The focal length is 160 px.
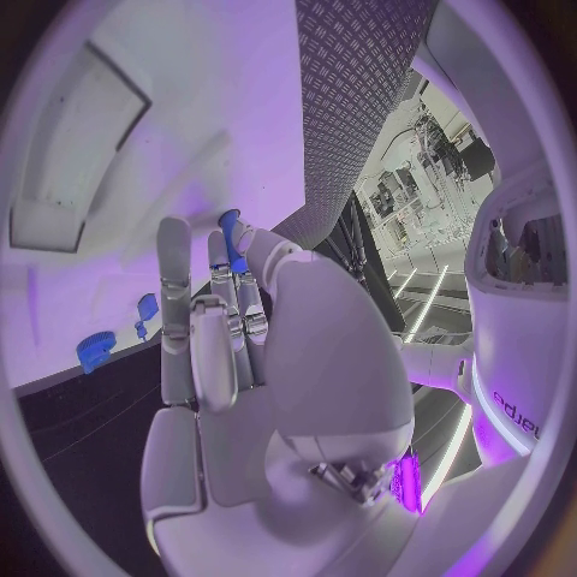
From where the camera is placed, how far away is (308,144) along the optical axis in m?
0.123

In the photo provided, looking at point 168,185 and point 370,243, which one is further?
point 370,243

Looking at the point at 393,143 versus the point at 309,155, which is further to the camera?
the point at 393,143

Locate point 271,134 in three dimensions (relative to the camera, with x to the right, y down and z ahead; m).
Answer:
(-0.008, -0.083, 0.091)

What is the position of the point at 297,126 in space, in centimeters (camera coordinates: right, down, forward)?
(1.1, -9.5, 9.7)

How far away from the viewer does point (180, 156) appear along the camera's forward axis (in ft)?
0.212

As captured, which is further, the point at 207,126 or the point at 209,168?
the point at 209,168

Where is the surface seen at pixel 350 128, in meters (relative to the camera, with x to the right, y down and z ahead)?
(0.066, -0.125, 0.121)

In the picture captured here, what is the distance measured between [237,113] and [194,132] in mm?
25

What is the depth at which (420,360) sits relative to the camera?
315 millimetres

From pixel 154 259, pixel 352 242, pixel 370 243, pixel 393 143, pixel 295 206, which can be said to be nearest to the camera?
pixel 154 259

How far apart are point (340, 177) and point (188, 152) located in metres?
0.211

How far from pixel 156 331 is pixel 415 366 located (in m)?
0.624

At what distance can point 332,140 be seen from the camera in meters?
0.130

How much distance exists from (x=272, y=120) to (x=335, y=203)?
0.256 meters

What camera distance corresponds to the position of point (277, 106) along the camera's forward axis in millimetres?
74

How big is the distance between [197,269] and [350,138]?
0.214 meters

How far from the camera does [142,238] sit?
85 mm

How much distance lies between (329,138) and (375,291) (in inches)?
55.40

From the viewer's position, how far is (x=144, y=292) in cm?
13.5

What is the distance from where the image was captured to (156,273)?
0.128 meters

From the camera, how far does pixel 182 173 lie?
72mm

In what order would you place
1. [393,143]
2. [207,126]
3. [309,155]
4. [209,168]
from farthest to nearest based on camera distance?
[393,143], [309,155], [209,168], [207,126]
